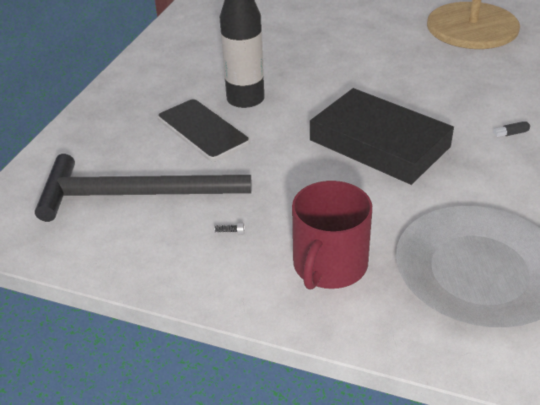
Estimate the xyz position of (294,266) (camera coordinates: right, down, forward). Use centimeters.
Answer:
(2.8, 7.5, 84.7)

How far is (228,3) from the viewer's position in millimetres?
1014

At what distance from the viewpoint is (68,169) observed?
975 millimetres

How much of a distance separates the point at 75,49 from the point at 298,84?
2187 millimetres

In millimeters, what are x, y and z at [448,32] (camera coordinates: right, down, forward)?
(307, -293, 1240)

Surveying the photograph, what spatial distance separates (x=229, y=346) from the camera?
791 mm

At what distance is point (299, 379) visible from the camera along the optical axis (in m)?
1.783

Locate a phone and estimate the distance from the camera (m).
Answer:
(203, 130), 1.053 m

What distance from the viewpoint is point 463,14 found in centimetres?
128.8

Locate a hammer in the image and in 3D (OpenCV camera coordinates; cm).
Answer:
(128, 186), at (-18.5, -2.1, 94.2)

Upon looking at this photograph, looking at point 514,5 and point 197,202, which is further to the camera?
point 514,5

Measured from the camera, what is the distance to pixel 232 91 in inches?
43.19

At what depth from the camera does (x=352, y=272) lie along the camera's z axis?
81.1 centimetres

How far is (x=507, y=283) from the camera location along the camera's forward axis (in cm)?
81.2

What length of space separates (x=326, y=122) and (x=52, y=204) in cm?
38.5

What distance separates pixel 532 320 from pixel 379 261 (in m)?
0.183

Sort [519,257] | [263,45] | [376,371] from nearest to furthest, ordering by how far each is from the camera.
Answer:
[376,371]
[519,257]
[263,45]

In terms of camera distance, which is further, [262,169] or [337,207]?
[262,169]

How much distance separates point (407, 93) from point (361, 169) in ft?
0.684
